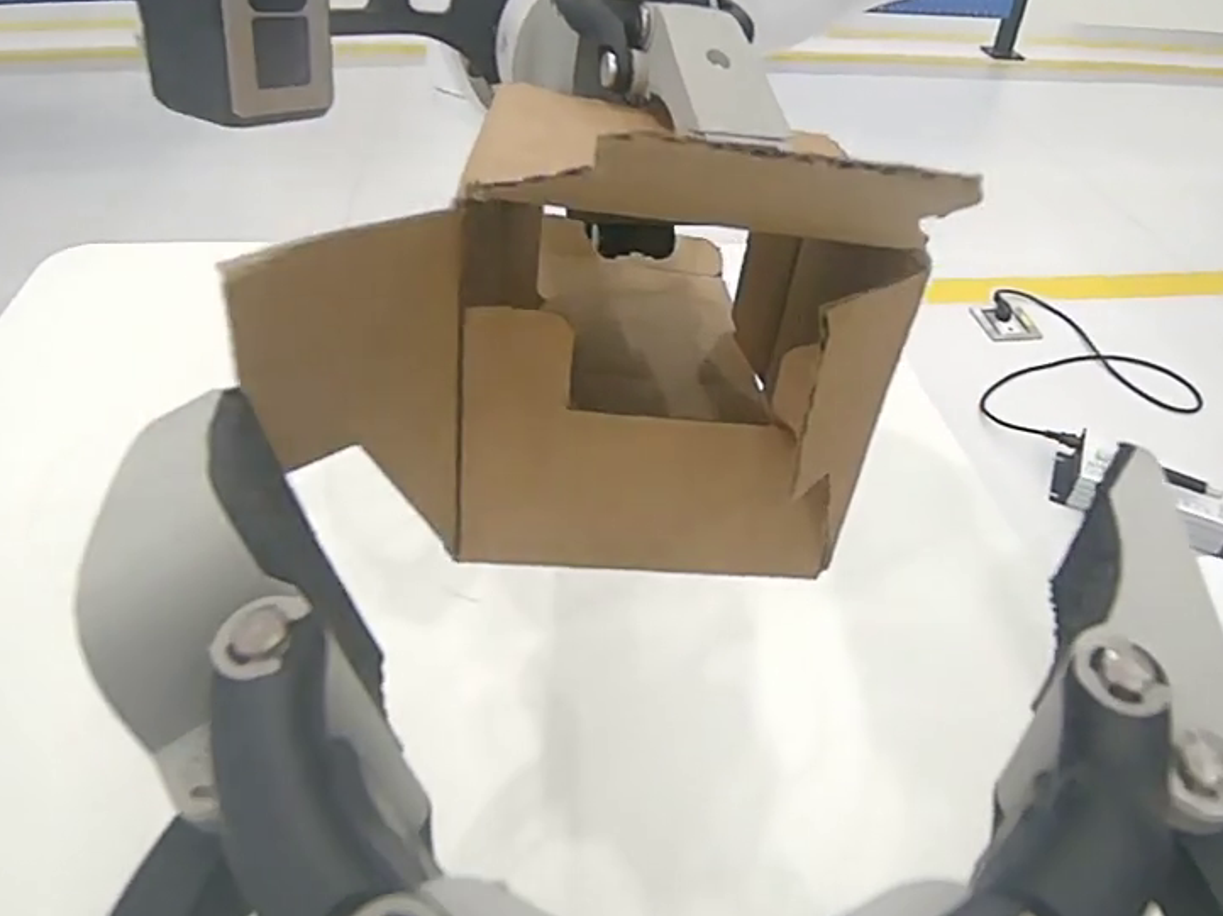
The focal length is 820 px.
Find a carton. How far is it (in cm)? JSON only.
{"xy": [563, 403], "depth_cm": 14.7}
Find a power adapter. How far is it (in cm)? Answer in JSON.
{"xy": [1074, 464], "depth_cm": 133.1}
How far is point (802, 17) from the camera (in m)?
0.35
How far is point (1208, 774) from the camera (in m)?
0.08
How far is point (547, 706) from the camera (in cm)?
34.6
